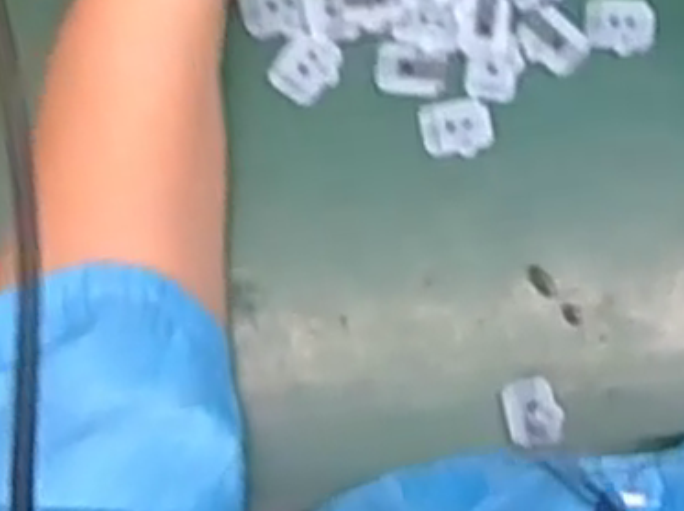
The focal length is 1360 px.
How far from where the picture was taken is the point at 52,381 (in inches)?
13.50

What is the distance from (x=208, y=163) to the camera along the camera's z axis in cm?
39.8

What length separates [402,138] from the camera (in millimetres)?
428

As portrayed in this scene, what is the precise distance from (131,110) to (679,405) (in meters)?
0.189

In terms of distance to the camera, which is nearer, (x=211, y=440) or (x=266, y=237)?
(x=211, y=440)

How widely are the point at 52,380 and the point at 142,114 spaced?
0.266 ft

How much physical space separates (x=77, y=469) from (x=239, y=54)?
5.83 inches

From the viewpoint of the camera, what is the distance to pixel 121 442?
35.4 centimetres

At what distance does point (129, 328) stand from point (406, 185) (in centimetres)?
10.7

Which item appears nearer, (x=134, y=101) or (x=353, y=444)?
(x=134, y=101)

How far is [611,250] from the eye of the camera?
1.404 ft

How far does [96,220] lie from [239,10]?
93 millimetres

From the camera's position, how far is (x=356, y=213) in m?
0.426

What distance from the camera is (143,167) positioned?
38.2cm

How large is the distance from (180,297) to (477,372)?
0.098 metres

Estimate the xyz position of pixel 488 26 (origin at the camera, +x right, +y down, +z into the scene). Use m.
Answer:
(0.046, -0.072, 0.428)

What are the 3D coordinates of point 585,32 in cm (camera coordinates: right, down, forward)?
(7.8, -7.2, 43.2)

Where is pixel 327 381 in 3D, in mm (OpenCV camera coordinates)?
(-4, 39, 421)

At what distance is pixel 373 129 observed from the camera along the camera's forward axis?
429mm

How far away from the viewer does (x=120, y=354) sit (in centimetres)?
35.9
